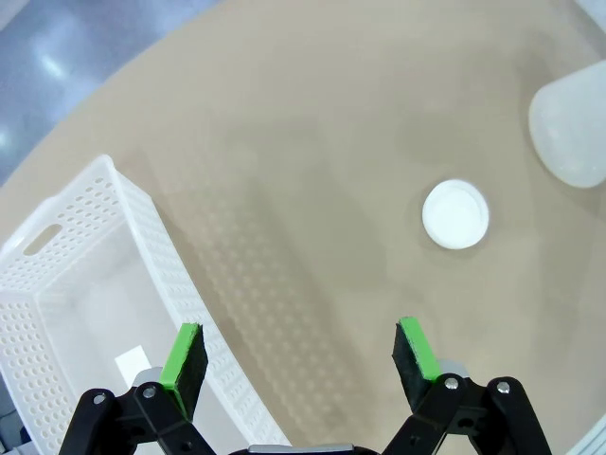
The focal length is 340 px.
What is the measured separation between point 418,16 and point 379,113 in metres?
0.13

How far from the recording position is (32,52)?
4.839 ft

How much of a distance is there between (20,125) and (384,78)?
2060 millimetres

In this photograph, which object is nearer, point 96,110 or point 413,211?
point 413,211

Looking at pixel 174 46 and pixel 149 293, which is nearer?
pixel 149 293

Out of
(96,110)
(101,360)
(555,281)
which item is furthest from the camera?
(96,110)

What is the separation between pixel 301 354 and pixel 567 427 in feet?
0.91

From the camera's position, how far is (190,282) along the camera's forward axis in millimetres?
267

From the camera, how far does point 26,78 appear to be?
4.790ft

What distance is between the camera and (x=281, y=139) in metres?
0.28

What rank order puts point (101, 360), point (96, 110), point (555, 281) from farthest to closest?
1. point (96, 110)
2. point (101, 360)
3. point (555, 281)

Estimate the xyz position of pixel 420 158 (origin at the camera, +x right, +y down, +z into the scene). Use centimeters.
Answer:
(9.9, -6.2, 27.0)

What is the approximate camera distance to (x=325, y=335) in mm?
257

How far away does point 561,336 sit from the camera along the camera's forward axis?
23.5 cm

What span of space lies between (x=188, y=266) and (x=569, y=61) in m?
0.46

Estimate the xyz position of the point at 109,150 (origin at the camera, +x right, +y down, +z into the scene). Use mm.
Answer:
(-194, -83, 301)

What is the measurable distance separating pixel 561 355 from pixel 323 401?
0.22 meters

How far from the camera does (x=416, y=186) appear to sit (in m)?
0.27

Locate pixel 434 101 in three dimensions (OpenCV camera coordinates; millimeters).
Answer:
(118, -118, 277)

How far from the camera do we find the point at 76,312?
0.910 ft

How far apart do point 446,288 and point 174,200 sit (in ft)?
0.78

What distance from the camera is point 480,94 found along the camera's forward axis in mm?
274

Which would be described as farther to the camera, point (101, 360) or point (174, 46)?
point (174, 46)
